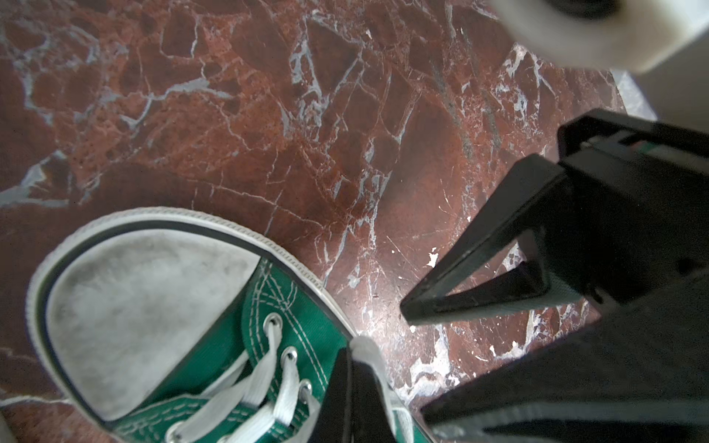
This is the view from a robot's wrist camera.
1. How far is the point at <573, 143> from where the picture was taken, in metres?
0.10 metres
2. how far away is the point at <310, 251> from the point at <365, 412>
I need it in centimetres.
10 centimetres
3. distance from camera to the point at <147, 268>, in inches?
4 inches
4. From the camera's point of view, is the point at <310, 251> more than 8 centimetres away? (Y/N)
Y
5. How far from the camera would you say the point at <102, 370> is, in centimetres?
8 centimetres
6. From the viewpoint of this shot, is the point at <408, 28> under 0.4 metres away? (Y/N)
Y
